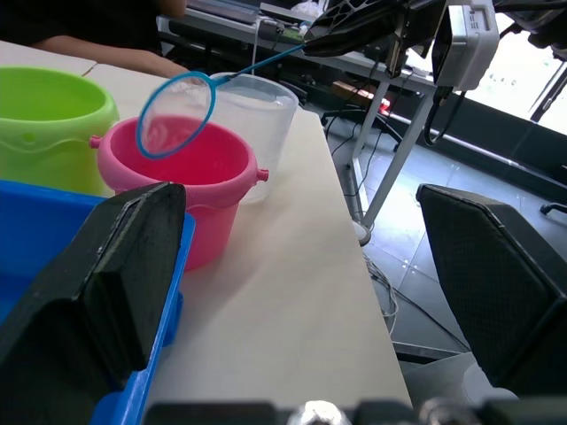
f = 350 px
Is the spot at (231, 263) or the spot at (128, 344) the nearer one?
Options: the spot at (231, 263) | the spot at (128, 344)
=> the spot at (128, 344)
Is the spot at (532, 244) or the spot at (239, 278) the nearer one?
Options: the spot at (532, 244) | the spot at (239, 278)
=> the spot at (532, 244)
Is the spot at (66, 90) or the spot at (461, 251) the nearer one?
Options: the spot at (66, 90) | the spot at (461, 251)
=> the spot at (461, 251)
